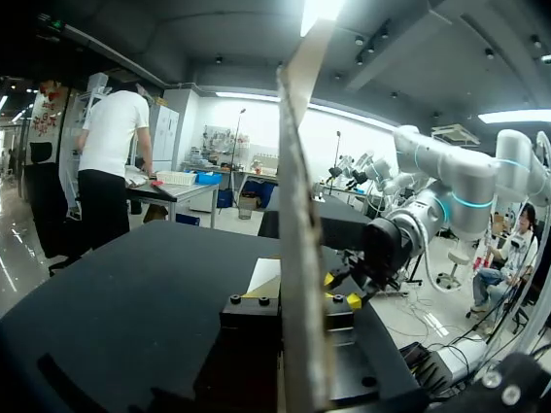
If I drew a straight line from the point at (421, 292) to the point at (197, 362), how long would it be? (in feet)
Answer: The vector from the point at (421, 292) to the point at (197, 362) has a length of 7.6 feet.
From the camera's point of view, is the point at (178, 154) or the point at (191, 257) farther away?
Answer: Seen from the camera, of the point at (191, 257) and the point at (178, 154) the further one is the point at (178, 154).
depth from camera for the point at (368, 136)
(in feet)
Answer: The estimated depth of the point at (368, 136) from the camera is 14.9 feet.
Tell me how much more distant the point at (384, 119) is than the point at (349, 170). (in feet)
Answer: The distance from the camera to the point at (384, 119) exceeds that to the point at (349, 170) by 6.3 feet.
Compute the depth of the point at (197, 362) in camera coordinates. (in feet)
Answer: The range from the camera to the point at (197, 362) is 0.7 feet.
